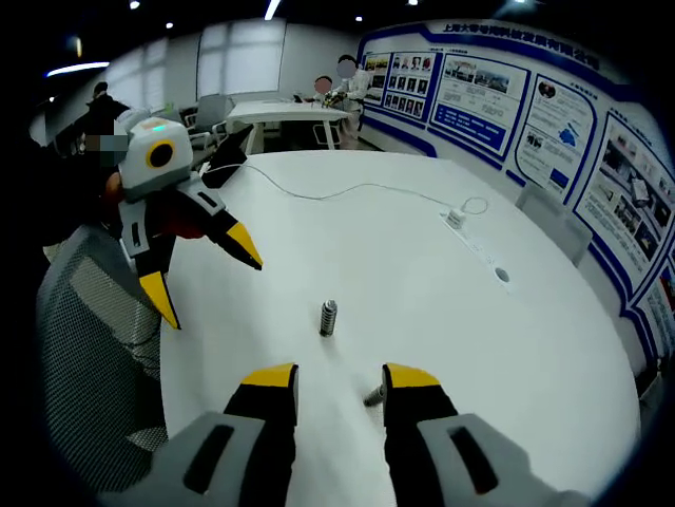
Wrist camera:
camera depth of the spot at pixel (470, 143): 73 inches
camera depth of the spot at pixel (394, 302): 12 inches
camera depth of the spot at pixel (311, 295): 11 inches
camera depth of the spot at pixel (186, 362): 7 inches
